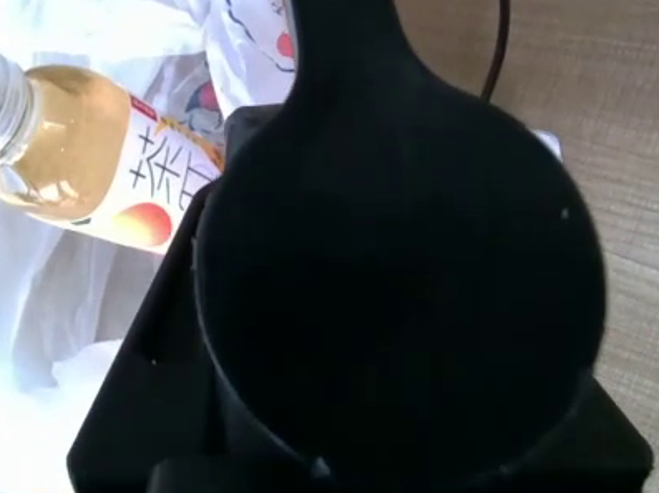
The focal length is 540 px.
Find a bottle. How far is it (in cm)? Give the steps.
Location: (55, 151)
Endpoints: (23, 210), (92, 72)
Span in the image = √((92 - 23)² + (210 - 72)²) = 154 px
Actual span ≈ 6.2 cm
Distance = focal length · actual span / span in the image = 540 · 6.2 / 154 = 21.7 cm
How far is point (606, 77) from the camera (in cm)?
25.8
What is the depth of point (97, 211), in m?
0.220
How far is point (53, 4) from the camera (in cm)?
31.3
